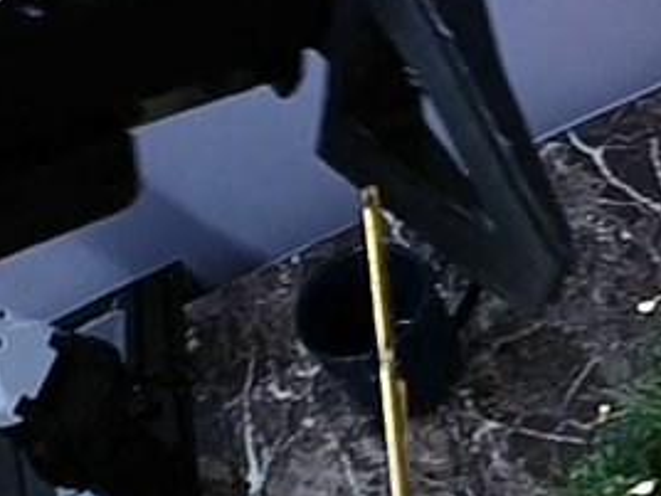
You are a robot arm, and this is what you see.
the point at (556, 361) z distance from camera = 52.6 cm
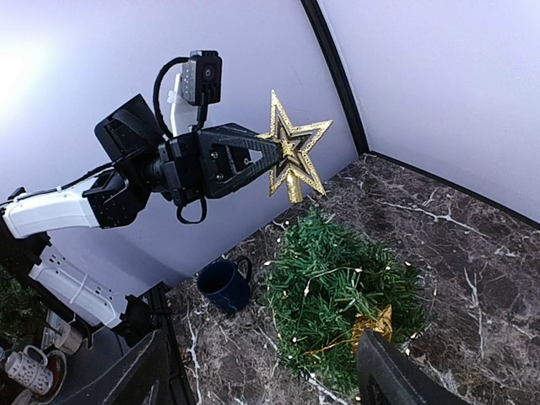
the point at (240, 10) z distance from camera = 57.9 cm
